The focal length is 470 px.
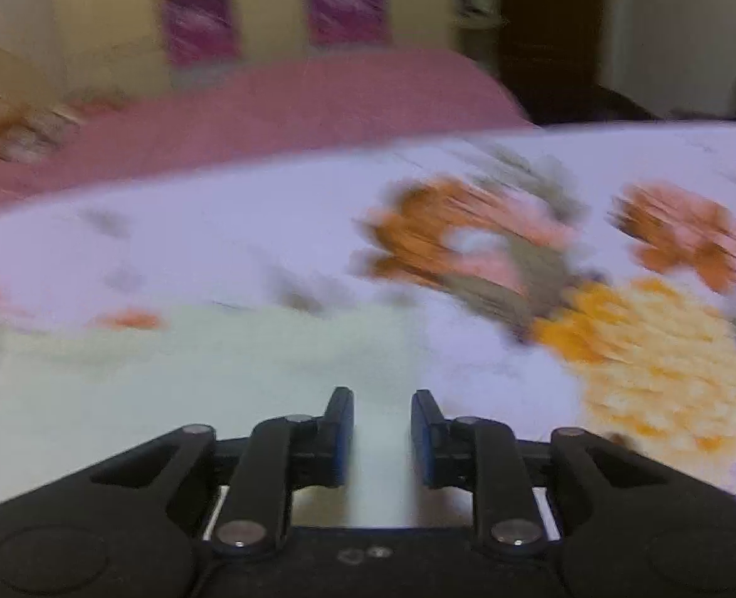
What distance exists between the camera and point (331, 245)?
10.85 inches

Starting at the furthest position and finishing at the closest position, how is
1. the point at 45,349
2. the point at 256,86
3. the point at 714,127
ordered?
the point at 256,86 → the point at 714,127 → the point at 45,349

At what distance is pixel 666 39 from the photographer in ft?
6.488

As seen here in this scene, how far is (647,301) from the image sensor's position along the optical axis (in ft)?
0.690

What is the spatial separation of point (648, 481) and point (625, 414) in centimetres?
11.4

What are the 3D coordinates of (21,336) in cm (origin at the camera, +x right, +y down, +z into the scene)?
(-22.3, 2.5, 24.0)

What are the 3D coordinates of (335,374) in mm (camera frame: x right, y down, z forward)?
(-14, 33, 202)

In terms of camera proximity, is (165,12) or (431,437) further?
(165,12)

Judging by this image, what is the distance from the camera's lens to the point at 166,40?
6.417 feet

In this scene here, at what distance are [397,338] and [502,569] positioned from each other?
0.542 ft

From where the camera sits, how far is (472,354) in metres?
0.202

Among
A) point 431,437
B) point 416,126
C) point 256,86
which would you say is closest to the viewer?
point 431,437

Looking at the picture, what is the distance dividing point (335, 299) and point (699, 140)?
376mm

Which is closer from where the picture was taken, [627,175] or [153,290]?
[153,290]

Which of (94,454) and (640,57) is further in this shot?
(640,57)

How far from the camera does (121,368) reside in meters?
0.215

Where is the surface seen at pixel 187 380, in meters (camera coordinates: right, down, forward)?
(-0.086, 0.038, 0.207)

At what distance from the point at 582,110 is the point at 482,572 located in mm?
3046

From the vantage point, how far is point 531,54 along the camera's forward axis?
249.7 centimetres

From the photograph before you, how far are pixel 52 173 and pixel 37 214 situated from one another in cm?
126.4

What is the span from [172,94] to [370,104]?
150.6cm

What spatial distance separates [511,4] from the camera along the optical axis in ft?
7.508

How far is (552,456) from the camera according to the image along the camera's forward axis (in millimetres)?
86
